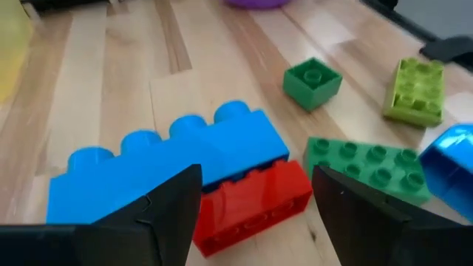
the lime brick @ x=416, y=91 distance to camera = 173 mm.
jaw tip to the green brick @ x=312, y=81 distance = 107 mm.
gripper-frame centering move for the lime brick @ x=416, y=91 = 120 mm to the right, then 26 mm up.
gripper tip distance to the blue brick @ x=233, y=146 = 30 mm.
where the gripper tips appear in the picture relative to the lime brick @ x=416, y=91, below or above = Below.
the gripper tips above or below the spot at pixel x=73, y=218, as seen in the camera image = Above.
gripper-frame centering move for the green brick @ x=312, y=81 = 47 mm to the right, then 31 mm up.
